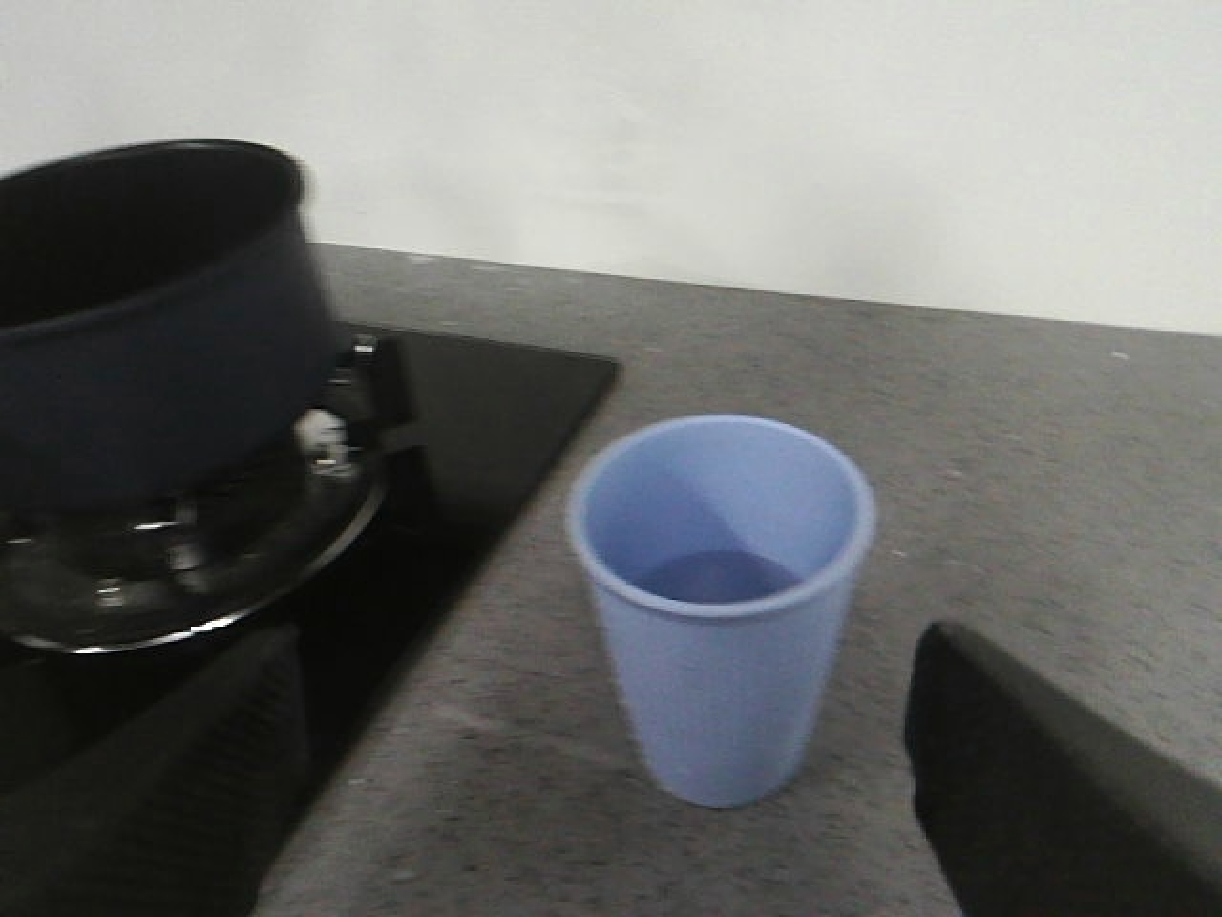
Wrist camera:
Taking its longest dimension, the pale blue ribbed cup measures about 11.8 cm.
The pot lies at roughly 32.1 cm from the camera.
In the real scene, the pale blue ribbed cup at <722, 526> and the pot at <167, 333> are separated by 20.0 cm, point to point.
